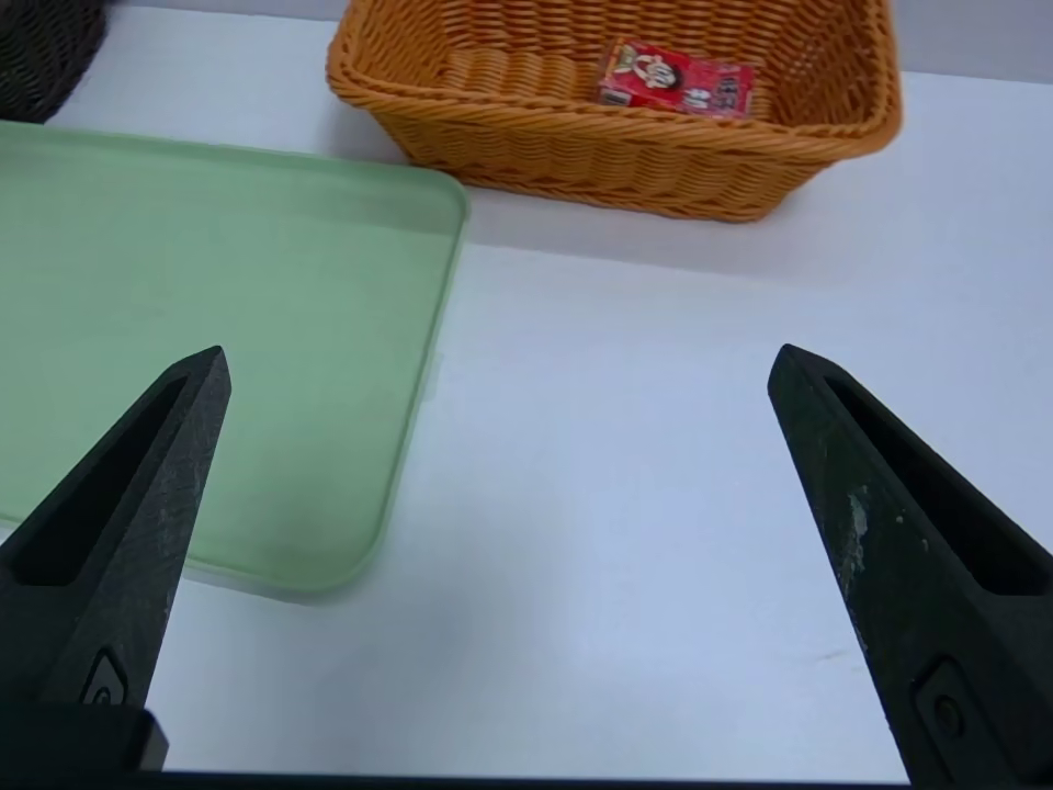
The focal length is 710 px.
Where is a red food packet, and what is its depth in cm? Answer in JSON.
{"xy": [652, 78], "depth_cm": 42.4}
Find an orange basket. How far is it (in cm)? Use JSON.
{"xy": [466, 69], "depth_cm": 49.5}
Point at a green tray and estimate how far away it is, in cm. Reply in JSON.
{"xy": [61, 256], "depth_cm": 43.3}
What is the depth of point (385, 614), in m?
0.32
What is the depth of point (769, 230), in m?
0.42
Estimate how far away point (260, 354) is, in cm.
38.8
